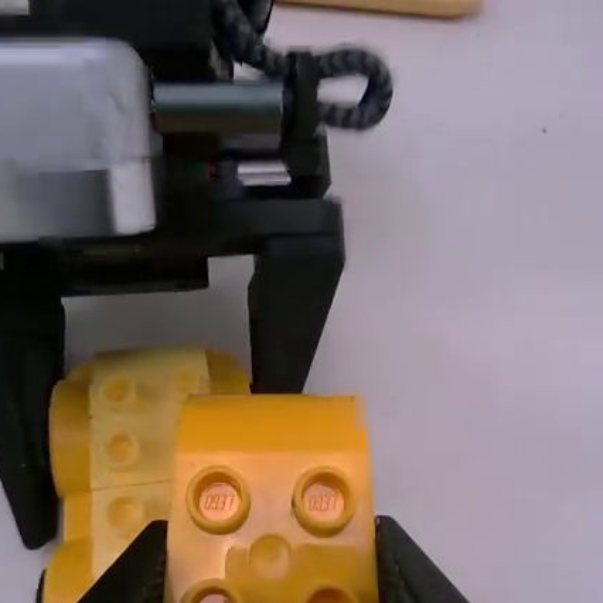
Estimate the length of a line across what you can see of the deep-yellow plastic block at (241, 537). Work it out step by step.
Actual span ≈ 3.1 cm
Endpoints: (169, 537), (372, 537)
Span in pixels = 372 − 169 = 203 px
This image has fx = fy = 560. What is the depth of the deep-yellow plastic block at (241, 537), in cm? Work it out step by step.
Depth = focal length × actual span / span in pixels = 560 × 3.1 / 203 = 8.6 cm
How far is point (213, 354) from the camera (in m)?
0.156
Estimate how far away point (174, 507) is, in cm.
8.6
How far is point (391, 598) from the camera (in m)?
0.078
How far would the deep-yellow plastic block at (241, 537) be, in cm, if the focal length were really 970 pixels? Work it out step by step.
Depth = focal length × actual span / span in pixels = 970 × 3.1 / 203 = 14.8 cm
